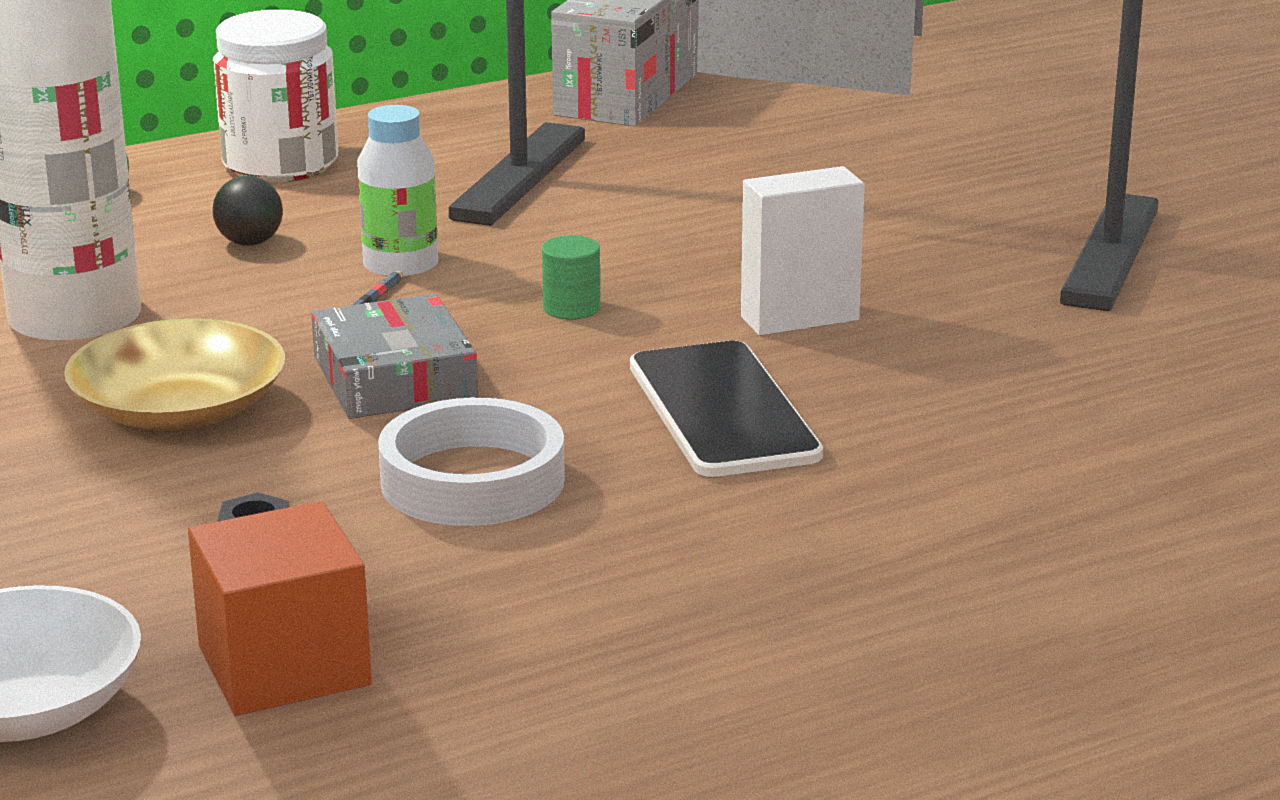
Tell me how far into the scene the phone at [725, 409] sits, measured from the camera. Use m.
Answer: 1.32
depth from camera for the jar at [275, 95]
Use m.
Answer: 1.60
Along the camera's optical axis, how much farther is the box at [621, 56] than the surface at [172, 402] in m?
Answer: 0.37
